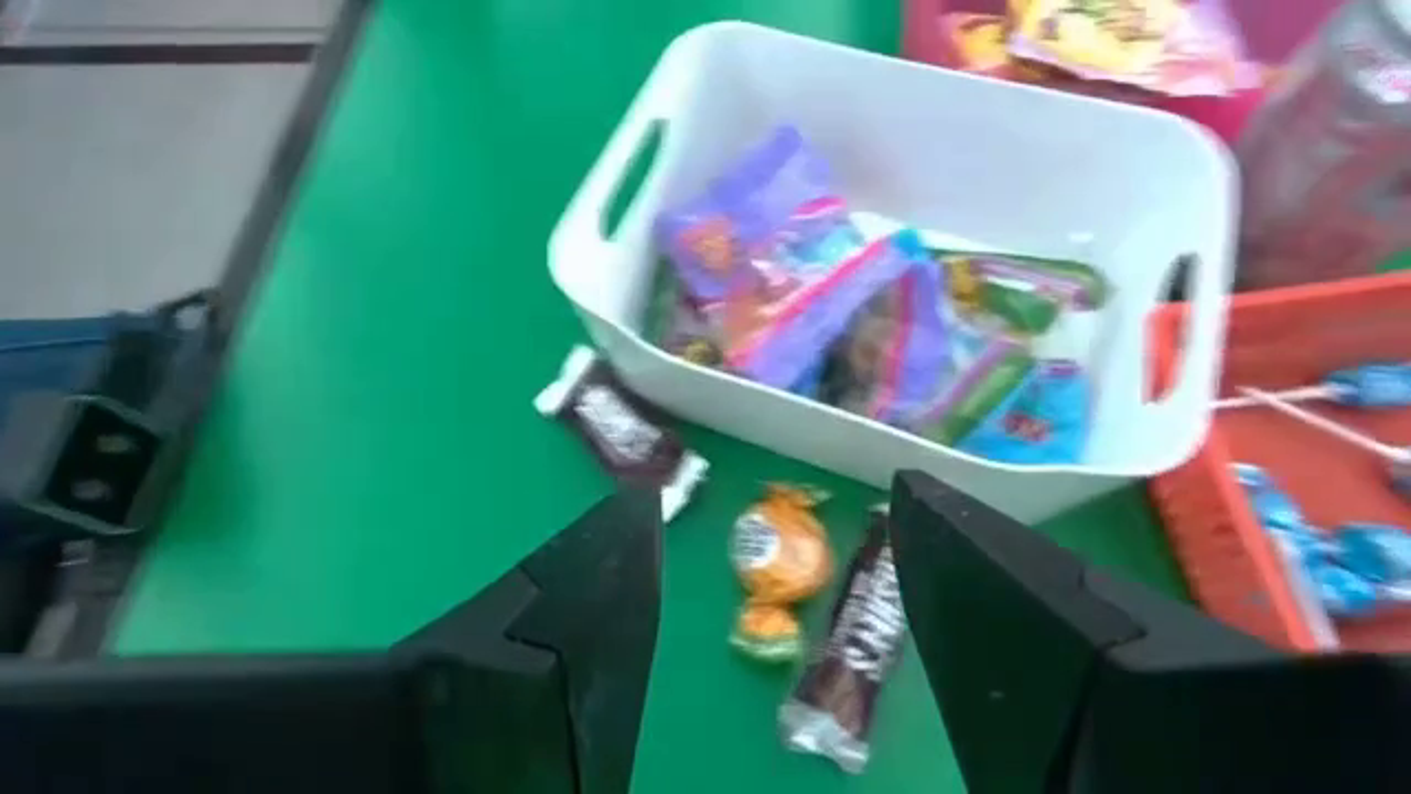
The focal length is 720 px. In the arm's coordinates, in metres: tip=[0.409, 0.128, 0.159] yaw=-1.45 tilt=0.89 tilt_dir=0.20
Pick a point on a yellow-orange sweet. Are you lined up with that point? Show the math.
Yellow-orange sweet: pixel (777, 567)
Where the gripper would land if lowered vertically: (775, 680)
Gap right in the image: about 0.003 m
Gap up in the image: about 0.030 m
Image right, in the arm's axes = (cos(yaw), sin(yaw)) = (cos(-1.45), sin(-1.45)) = (0.121, -0.993)
Image up, in the arm's axes = (-sin(yaw), cos(yaw)) = (0.993, 0.121)
Move = gap right * image right + gap up * image up = 0.003 * (0.121, -0.993) + 0.030 * (0.993, 0.121) = (0.030, 0.001) m
New position = tip + move = (0.409, 0.128) + (0.030, 0.001) = (0.439, 0.129) m
Length of the move = sqrt(0.030^2 + 0.001^2) = 0.030 m
Lined up (within 0.02 m)? 0.030 >= 0.02, so no
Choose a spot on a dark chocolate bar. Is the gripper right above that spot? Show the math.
Dark chocolate bar: pixel (856, 640)
Where the gripper would land if lowered vertically: (775, 680)
Gap right in the image: about 0.027 m
Gap up in the image: about 0.010 m
Image right, in the arm's axes = (cos(yaw), sin(yaw)) = (cos(-1.45), sin(-1.45)) = (0.121, -0.993)
Image up, in the arm's axes = (-sin(yaw), cos(yaw)) = (0.993, 0.121)
Move = gap right * image right + gap up * image up = 0.027 * (0.121, -0.993) + 0.010 * (0.993, 0.121) = (0.013, -0.026) m
New position = tip + move = (0.409, 0.128) + (0.013, -0.026) = (0.422, 0.102) m
Length of the move = sqrt(0.013^2 + (-0.026)^2) = 0.029 m
Lined up (within 0.02 m)? 0.029 >= 0.02, so no
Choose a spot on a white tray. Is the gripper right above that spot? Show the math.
White tray: pixel (885, 243)
Where the gripper would land if lowered vertically: (775, 680)
Gap right in the image: about 0.046 m
Gap up in the image: about 0.130 m
Image right, in the arm's axes = (cos(yaw), sin(yaw)) = (cos(-1.45), sin(-1.45)) = (0.121, -0.993)
Image up, in the arm's axes = (-sin(yaw), cos(yaw)) = (0.993, 0.121)
Move = gap right * image right + gap up * image up = 0.046 * (0.121, -0.993) + 0.130 * (0.993, 0.121) = (0.135, -0.030) m
New position = tip + move = (0.409, 0.128) + (0.135, -0.030) = (0.544, 0.098) m
Length of the move = sqrt(0.135^2 + (-0.030)^2) = 0.138 m
Lined up (within 0.02 m)? 0.138 >= 0.02, so no
